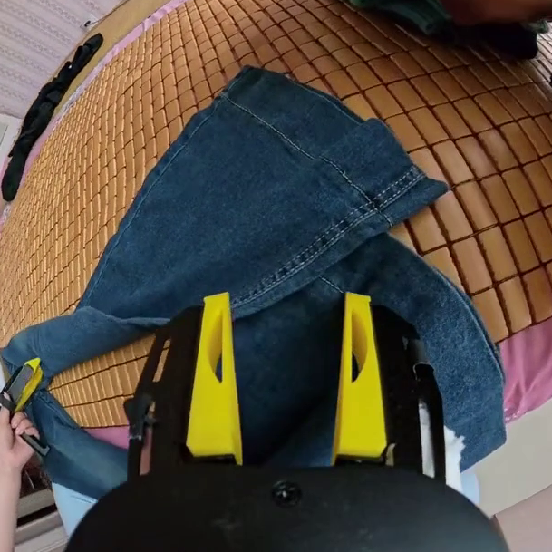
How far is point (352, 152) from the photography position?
0.582 feet

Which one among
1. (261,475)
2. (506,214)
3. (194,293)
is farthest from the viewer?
(194,293)

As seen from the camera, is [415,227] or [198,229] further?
[198,229]

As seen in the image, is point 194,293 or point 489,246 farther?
point 194,293

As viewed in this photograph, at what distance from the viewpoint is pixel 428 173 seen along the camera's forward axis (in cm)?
16.5

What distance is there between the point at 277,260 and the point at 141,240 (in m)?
0.17

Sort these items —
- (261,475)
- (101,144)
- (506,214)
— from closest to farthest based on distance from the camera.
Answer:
(261,475), (506,214), (101,144)

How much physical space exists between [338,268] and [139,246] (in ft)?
0.70

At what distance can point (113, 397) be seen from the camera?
0.27 meters

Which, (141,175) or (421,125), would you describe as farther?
(141,175)

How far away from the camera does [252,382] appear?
190 mm

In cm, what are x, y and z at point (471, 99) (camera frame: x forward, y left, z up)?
(15.2, -17.1, 16.2)

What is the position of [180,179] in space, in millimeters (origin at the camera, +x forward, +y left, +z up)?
(248, 100, 103)

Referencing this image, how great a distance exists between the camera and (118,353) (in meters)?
0.27

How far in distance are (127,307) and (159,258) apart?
0.07 metres

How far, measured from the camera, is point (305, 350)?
0.18 metres

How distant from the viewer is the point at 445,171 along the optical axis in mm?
160

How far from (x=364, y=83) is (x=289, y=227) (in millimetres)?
160

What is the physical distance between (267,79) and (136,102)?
26.4 cm

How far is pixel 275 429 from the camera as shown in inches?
7.21

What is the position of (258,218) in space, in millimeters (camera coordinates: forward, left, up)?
(202, 14, 46)

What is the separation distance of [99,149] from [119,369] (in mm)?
375

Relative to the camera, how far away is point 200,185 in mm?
237
